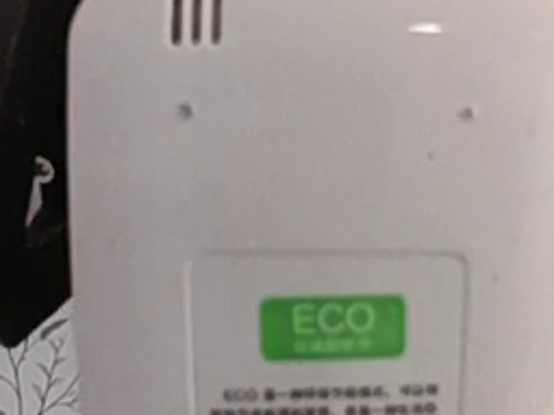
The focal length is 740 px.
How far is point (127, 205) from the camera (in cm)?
7.4
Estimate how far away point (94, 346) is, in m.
0.076
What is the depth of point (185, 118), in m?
0.073
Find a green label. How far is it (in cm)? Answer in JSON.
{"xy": [300, 327], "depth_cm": 7.5}
